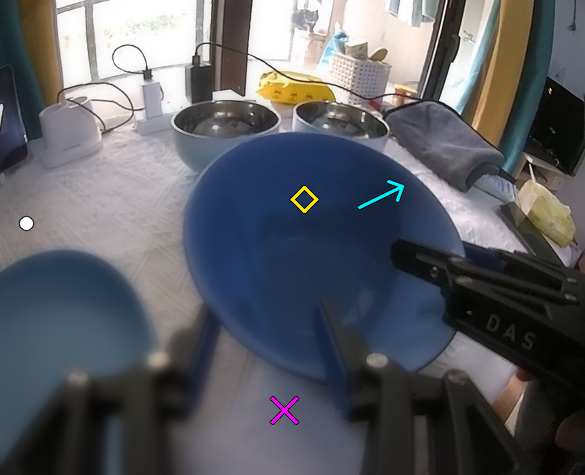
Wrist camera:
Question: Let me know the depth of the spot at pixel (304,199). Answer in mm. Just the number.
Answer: 209

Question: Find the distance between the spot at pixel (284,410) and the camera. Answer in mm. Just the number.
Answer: 149

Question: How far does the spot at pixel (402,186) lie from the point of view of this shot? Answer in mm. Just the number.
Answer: 192

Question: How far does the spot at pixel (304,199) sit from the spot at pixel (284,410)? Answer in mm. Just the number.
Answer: 150

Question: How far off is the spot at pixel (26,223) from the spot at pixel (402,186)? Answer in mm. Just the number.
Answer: 375

